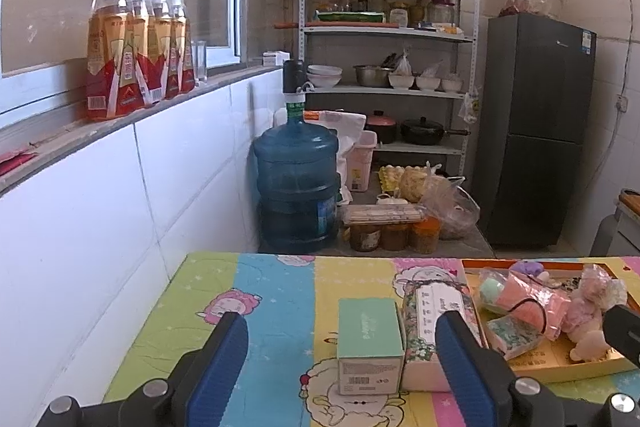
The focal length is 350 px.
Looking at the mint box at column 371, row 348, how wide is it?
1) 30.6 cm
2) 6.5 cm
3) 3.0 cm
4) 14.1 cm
2)
